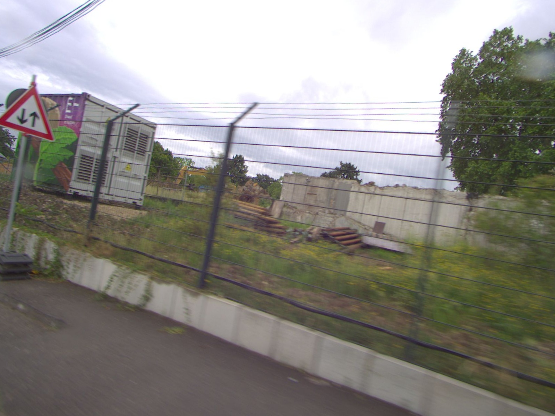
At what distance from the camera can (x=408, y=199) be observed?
57.4 feet

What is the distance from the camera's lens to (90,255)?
16.9 feet

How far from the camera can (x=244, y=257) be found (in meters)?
6.05

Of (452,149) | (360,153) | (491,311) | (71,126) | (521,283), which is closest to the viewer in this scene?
(452,149)

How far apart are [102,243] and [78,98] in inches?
221

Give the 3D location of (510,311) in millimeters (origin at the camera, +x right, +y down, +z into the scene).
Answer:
(3070, 1315, 4509)

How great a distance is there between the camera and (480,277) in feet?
16.0

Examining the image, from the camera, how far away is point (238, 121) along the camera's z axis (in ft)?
14.6

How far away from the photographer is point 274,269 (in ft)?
18.1

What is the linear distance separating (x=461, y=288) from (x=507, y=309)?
606 millimetres

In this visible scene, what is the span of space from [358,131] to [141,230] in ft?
18.9

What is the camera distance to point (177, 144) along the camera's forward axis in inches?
185

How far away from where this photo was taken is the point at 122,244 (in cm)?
526

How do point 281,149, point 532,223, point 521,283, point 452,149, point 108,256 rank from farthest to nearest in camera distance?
point 532,223 → point 521,283 → point 108,256 → point 281,149 → point 452,149

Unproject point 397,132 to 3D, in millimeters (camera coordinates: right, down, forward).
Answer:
(1145, -695, 3303)

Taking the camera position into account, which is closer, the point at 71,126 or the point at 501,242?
the point at 501,242

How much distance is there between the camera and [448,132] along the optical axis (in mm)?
3086

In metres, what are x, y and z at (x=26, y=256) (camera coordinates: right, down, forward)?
(-4.40, 0.81, 5.95)

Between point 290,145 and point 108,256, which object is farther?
point 108,256

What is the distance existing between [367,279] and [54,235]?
6028 mm

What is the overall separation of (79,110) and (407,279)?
28.9 ft

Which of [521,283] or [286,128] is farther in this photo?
[521,283]

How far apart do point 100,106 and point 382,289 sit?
858cm
